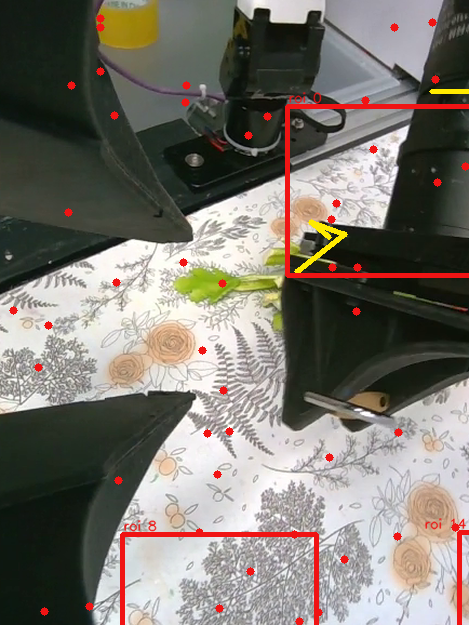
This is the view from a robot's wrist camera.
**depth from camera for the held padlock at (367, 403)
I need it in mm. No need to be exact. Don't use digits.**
two hundred ten millimetres

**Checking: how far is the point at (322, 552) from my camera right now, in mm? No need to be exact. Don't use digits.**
two hundred eighty-four millimetres

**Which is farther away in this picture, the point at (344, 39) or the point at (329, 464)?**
the point at (344, 39)

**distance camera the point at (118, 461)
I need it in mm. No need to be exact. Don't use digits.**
eighty-four millimetres

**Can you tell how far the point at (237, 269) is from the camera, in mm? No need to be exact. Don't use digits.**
four hundred one millimetres

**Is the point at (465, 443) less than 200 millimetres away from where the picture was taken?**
no

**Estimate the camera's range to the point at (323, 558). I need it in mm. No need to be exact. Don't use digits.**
two hundred eighty-two millimetres

